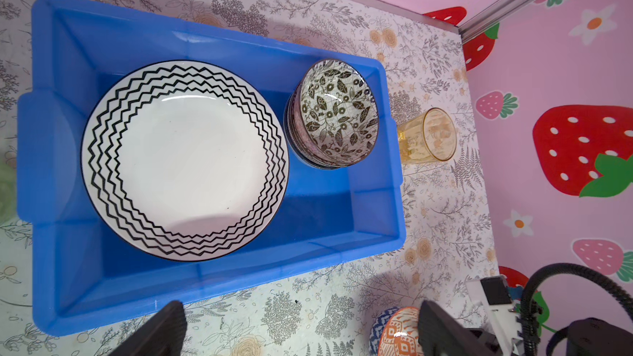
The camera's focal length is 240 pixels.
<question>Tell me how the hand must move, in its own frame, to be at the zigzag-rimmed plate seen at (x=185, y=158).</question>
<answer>Left 0.138 m, down 0.024 m and forward 0.207 m.</answer>
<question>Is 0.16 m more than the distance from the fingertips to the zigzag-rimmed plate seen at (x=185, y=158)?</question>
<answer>No.</answer>
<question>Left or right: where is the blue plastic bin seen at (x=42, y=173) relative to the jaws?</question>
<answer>Left.</answer>
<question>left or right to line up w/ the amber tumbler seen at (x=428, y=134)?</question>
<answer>Right.</answer>
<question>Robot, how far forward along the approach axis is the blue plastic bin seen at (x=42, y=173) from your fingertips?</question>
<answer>Around 0.100 m.</answer>
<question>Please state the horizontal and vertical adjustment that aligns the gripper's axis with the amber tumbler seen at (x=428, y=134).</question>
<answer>Right 0.203 m and down 0.029 m.</answer>
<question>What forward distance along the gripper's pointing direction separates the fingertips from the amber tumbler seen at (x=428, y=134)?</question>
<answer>Around 0.306 m.</answer>
